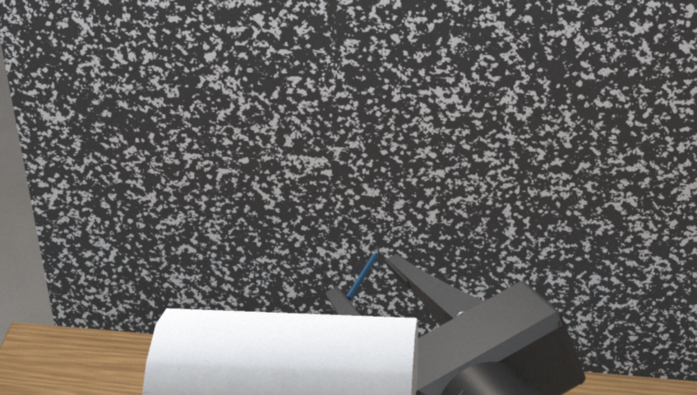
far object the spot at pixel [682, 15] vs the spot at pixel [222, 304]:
the spot at pixel [222, 304]
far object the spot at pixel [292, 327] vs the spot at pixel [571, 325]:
the spot at pixel [571, 325]
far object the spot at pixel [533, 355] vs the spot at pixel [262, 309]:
the spot at pixel [262, 309]
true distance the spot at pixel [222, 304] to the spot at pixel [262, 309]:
32 mm
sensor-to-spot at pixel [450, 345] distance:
625 mm
